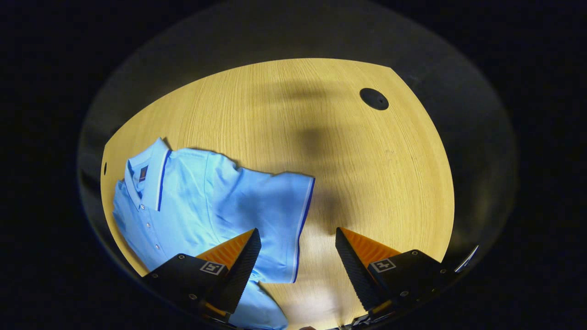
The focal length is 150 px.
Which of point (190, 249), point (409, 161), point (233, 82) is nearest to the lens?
point (190, 249)

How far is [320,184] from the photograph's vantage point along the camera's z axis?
0.16 metres

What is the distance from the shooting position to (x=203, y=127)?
18.1cm

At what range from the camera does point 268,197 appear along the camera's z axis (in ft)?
0.52

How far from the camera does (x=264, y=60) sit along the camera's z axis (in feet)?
0.71

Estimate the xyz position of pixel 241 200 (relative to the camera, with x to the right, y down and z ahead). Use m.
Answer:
(-0.060, 0.041, 0.158)

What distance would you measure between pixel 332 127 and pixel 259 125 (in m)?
0.10

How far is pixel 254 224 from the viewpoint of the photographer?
15.2 cm

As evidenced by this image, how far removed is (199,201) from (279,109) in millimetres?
175

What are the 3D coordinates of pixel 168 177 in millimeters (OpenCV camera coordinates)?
(-183, 14, 155)

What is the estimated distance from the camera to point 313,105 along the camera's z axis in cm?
18.9

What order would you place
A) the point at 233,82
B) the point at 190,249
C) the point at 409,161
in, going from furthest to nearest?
the point at 233,82 → the point at 409,161 → the point at 190,249

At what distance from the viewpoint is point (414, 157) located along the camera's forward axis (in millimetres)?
174

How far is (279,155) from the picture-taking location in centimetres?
17.1

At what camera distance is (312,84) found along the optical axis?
200 mm

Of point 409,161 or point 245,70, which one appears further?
point 245,70

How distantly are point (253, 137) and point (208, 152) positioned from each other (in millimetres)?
66

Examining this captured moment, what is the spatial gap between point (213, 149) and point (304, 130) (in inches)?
4.82

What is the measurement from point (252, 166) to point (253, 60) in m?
0.25

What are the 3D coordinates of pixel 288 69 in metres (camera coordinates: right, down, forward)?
(-0.012, -0.204, 0.210)

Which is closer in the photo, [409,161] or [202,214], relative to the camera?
[202,214]

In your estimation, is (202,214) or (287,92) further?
(287,92)

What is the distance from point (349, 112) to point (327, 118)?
0.04 m
